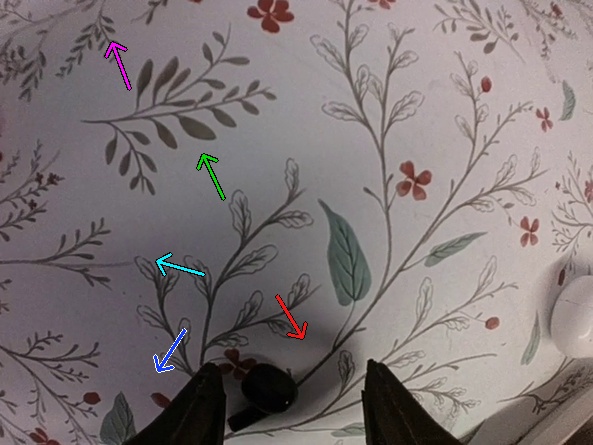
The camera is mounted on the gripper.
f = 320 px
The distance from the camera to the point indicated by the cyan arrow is 9.5 cm.
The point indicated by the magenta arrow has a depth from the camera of 9.2 cm.
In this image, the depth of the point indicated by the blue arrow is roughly 9.5 cm.
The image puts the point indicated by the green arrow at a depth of 9.7 cm.
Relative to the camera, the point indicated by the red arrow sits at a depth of 10.0 cm.
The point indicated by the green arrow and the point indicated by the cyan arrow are 3.7 cm apart.
